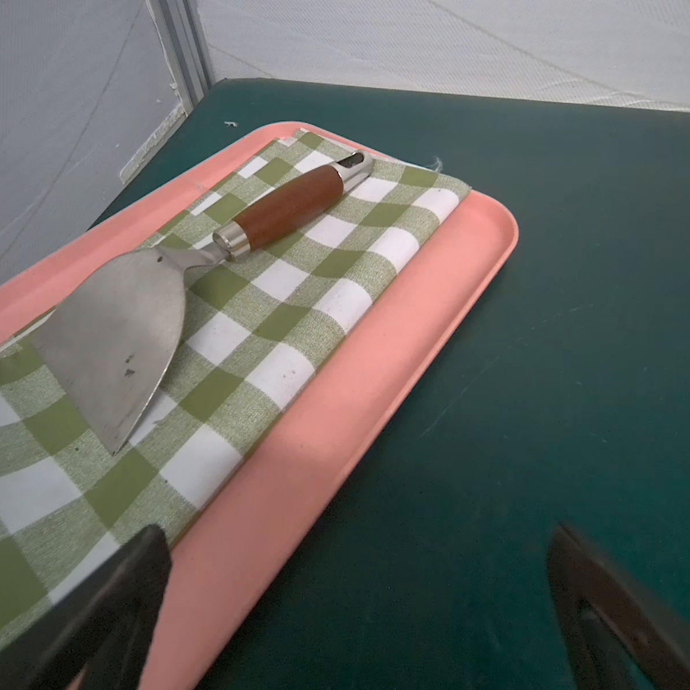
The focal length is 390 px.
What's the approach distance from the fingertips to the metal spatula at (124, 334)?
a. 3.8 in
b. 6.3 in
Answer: a
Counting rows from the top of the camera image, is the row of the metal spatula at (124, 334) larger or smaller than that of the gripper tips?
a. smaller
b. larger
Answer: a
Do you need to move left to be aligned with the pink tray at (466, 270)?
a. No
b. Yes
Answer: a
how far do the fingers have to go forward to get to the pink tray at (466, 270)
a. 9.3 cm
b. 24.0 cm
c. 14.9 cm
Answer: c
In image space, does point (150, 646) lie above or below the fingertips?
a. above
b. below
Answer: b
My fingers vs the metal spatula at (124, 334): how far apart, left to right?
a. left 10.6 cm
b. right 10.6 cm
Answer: a
